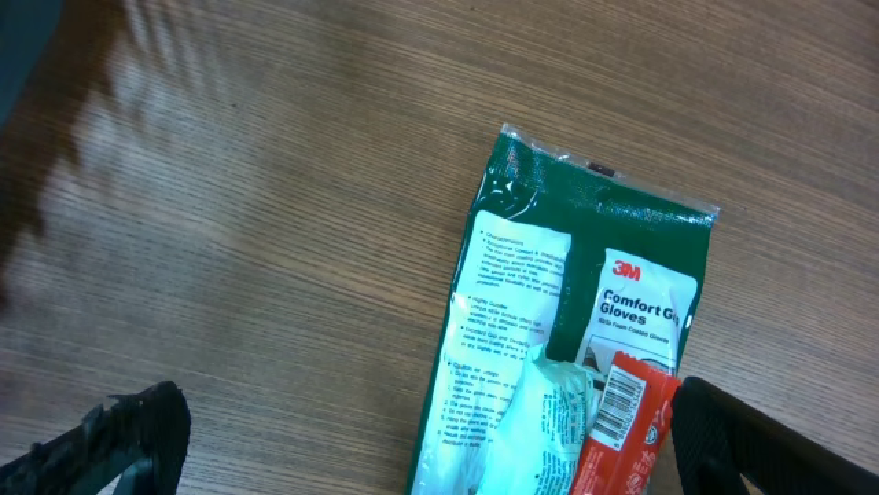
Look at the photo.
Q1. Sweeping sideways from the photo's centre, which direction gets you to the red tube-like pack before you hit the edge, left or right?
A1. right

Q2. Taking image rows numbered from the bottom, is the row of the green packet at (581,270) minus the row of the red tube-like pack negative or positive?
A2. positive

